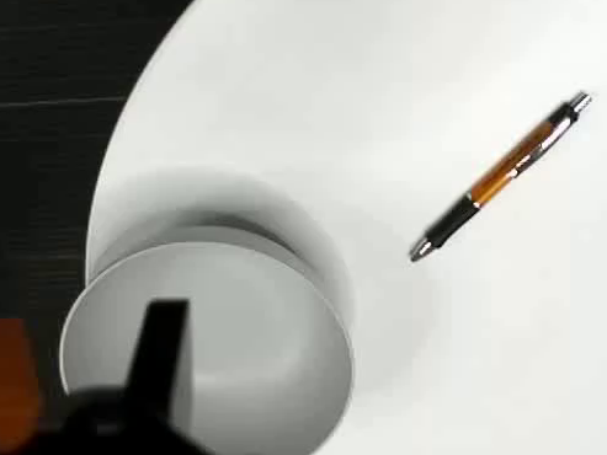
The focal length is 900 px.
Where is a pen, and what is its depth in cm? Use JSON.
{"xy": [547, 133], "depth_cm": 51.6}
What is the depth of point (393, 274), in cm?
56.6
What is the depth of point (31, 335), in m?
1.453
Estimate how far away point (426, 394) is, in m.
0.607
